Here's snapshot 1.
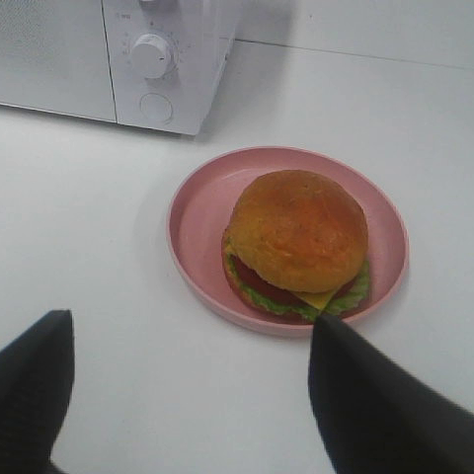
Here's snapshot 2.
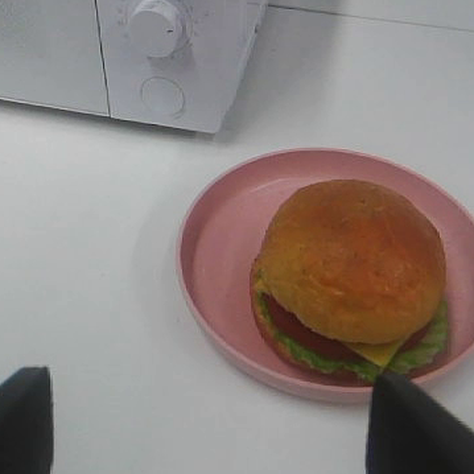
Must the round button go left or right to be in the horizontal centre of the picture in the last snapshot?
Right.
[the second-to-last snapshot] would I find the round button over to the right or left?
Left.
